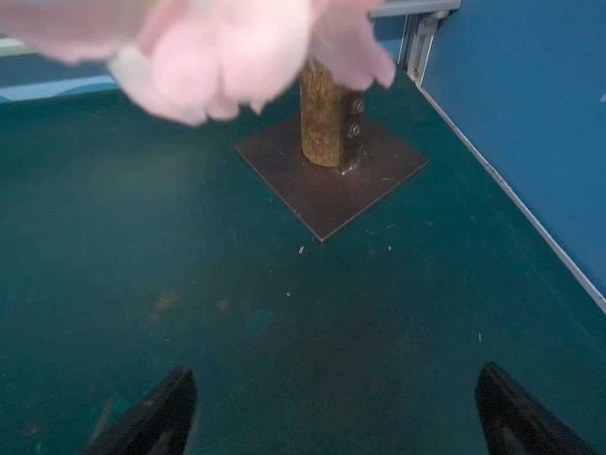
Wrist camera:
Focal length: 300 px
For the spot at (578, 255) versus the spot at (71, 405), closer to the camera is the spot at (71, 405).
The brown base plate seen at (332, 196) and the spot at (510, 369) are 180 millimeters apart.
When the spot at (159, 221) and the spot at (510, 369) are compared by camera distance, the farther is the spot at (159, 221).
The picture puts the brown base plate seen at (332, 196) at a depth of 273 millimeters.
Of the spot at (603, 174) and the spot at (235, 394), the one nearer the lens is the spot at (235, 394).
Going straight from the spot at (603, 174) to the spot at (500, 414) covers 259 millimeters.
